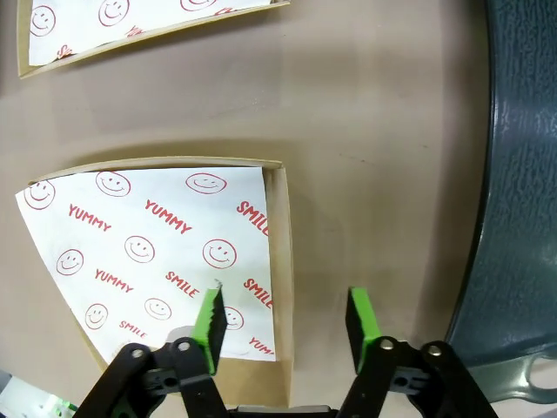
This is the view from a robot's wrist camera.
What's the z-distance of the empty box at (157,252) from the camera? Measure in cm. 16.1 centimeters
What's the z-distance of the surface at (145,182) from the camera? Measure in cm. 13.4 centimeters
What's the z-distance of the surface at (107,288) from the camera? Measure in cm. 16.7 centimeters
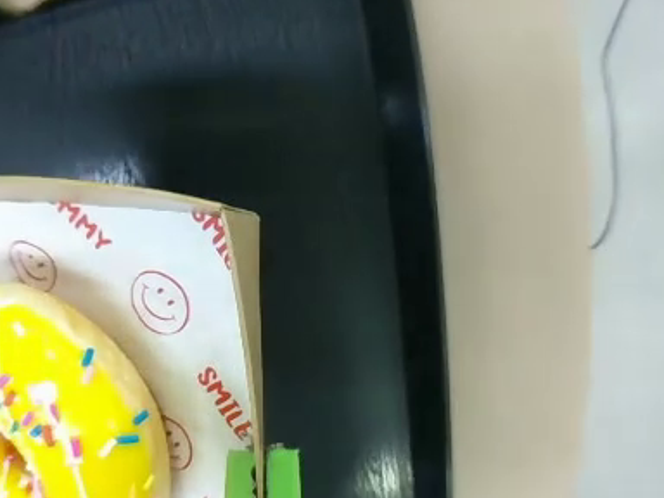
What's the z-distance of the black tray at (217,82) from the camera? Measure in cm. 27.9 centimeters
What's the z-distance of the paper-lined cardboard box at (149,263) from the camera? Measure in cm. 13.5 centimeters
What's the z-distance of the surface at (144,21) from the camera? Measure in cm. 27.1 centimeters
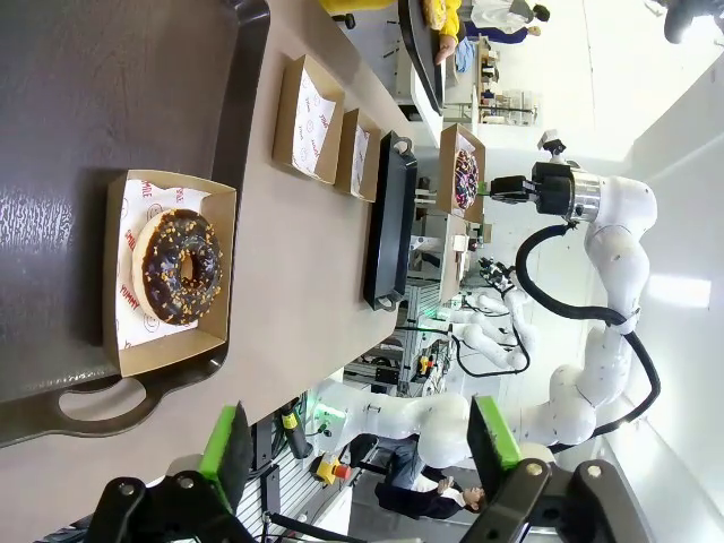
What's the z-distance of the surface at (194,65) from the camera? Measure in cm. 31.3 centimeters
What's the z-distance of the boxed chocolate donut at (177,268) from the camera? Measure in cm. 28.6 centimeters
What's the z-distance of the surface at (514,100) from the camera? Measure in cm. 414.8 centimeters
